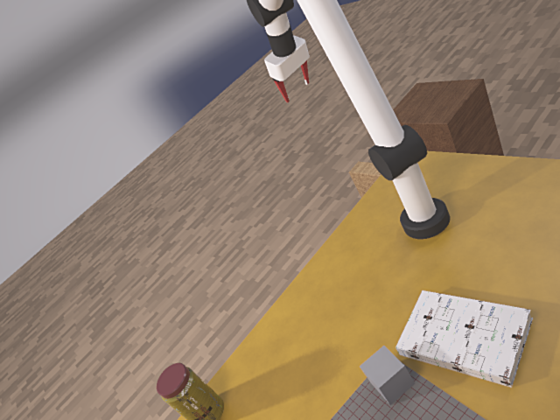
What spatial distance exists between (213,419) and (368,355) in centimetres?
31.7

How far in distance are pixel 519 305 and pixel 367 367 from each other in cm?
27.4

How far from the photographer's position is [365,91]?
83.2cm

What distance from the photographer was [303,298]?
40.26 inches

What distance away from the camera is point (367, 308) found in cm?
91.7

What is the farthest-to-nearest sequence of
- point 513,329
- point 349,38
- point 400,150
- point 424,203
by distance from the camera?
point 424,203 → point 400,150 → point 349,38 → point 513,329

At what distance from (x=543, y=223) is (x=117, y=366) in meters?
2.437

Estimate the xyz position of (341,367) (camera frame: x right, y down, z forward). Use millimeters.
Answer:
(113, 287, 845)

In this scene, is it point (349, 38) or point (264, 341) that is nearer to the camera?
point (349, 38)

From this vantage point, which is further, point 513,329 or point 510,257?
point 510,257

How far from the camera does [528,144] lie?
2.377 m

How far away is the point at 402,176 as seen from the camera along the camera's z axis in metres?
0.907

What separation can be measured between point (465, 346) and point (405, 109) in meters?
1.584

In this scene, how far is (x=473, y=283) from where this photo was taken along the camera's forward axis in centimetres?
84.1

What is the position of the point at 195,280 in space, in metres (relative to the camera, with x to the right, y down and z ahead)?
(-0.532, 0.443, 2.909)

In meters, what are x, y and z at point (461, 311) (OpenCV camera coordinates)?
(0.308, 0.173, 0.785)

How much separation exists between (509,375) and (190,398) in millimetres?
529

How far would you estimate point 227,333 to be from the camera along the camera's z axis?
2405 mm

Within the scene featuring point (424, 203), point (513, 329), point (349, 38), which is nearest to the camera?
point (513, 329)

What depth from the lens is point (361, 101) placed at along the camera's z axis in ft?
2.768

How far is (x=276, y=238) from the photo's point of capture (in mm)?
2830

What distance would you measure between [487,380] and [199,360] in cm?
188.3

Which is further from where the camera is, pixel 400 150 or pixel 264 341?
pixel 264 341
